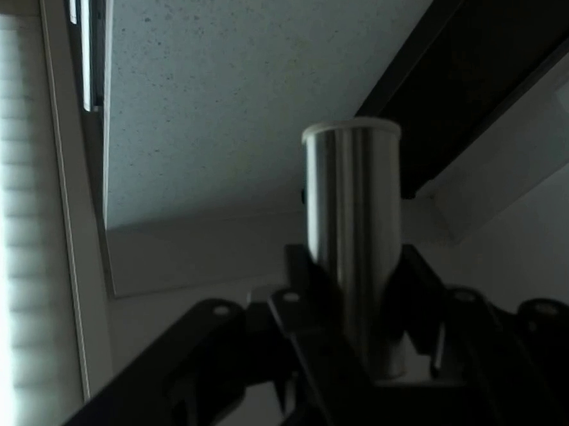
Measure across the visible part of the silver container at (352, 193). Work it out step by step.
True span ≈ 2.9 cm
Opposite edges: (307, 248), (401, 247)
Apparent span = √((401 - 307)² + (248 - 247)²) = 94 px
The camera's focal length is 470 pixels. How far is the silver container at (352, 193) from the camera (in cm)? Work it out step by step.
Depth = focal length · true span / apparent span = 470 · 2.9 / 94 = 14.5 cm
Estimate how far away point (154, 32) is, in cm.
41.6
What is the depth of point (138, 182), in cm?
61.3
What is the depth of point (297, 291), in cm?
12.8
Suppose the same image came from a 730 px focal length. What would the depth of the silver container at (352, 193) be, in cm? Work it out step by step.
Depth = focal length · true span / apparent span = 730 · 2.9 / 94 = 22.5 cm
